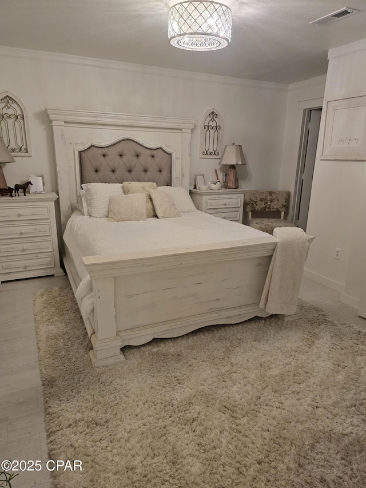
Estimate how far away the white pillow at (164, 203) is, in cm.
313.0
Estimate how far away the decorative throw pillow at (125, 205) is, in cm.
295.1
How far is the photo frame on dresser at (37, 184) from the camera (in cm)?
321.7
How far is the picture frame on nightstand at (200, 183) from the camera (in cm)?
398.2
